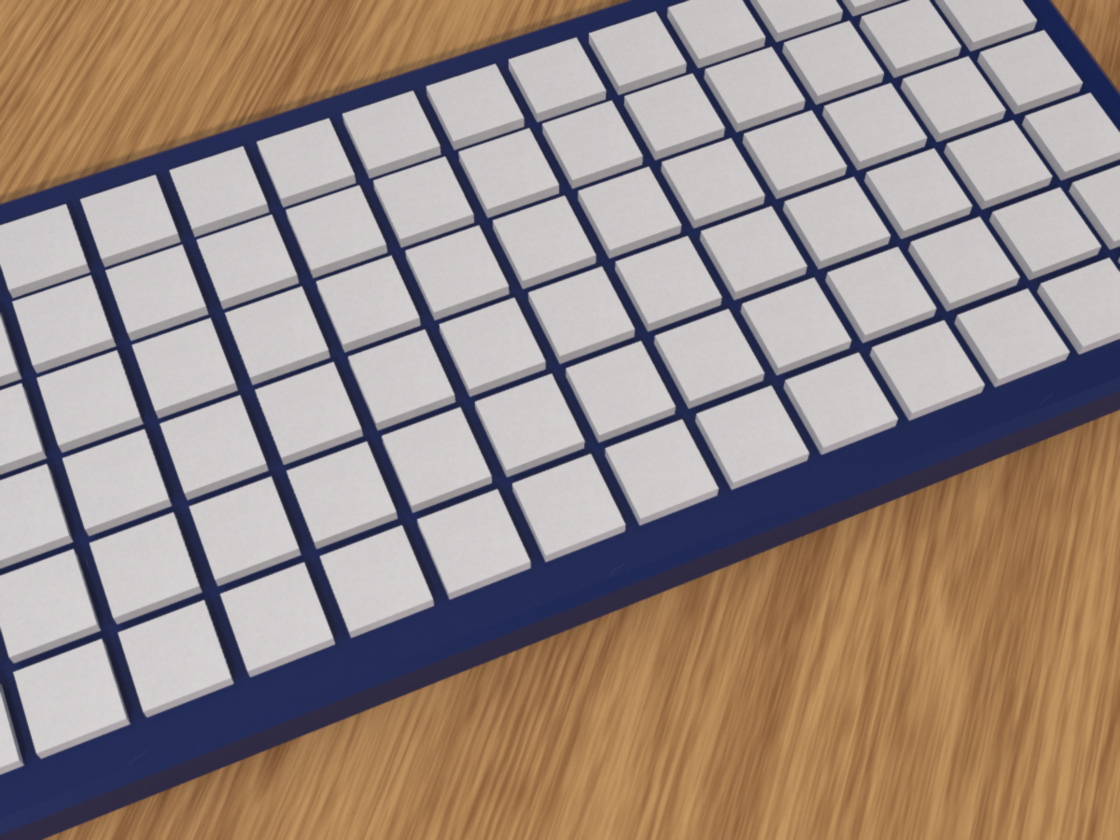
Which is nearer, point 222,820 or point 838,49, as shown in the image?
point 222,820

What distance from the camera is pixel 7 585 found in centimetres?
30.3

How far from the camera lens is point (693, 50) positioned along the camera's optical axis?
0.364m

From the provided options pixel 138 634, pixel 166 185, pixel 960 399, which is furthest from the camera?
pixel 166 185

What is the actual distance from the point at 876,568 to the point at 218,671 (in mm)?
125

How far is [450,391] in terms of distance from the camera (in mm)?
323

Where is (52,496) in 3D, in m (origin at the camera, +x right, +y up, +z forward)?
(-0.094, -0.014, 0.312)

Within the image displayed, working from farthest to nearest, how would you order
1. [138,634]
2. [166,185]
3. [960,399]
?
[166,185], [960,399], [138,634]

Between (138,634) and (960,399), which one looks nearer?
(138,634)

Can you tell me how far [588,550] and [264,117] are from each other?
0.134m

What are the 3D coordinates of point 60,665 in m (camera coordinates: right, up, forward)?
(-0.088, -0.043, 0.296)

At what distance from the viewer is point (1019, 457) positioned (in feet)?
1.101

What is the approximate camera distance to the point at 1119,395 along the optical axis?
0.331 m

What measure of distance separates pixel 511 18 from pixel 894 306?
4.73 inches

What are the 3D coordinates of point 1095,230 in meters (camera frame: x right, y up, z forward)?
(0.110, 0.039, 0.345)

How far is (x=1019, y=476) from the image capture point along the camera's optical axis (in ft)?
1.094

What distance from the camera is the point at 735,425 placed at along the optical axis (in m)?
0.320

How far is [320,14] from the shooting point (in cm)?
39.1

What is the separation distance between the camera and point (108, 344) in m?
0.330

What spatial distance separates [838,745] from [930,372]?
7.4cm

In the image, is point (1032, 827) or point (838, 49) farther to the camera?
point (838, 49)

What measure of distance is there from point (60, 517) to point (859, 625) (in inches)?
5.93

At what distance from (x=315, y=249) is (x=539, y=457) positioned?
0.065m
